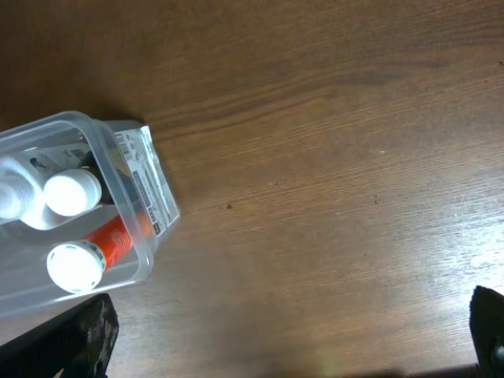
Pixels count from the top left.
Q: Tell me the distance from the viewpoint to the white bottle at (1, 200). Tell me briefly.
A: Roughly 221 mm from the viewpoint.
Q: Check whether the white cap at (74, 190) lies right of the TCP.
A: No.
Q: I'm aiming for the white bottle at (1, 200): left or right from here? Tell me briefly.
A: Easy: left.
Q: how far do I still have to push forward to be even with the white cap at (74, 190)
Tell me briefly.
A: Roughly 128 mm.
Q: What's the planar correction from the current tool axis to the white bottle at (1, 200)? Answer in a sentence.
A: Shift 183 mm left and 28 mm down.
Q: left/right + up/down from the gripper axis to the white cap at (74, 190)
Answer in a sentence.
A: Go 135 mm left and 23 mm down.
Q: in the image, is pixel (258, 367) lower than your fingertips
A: Yes.
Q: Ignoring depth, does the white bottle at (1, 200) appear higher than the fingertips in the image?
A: Yes.
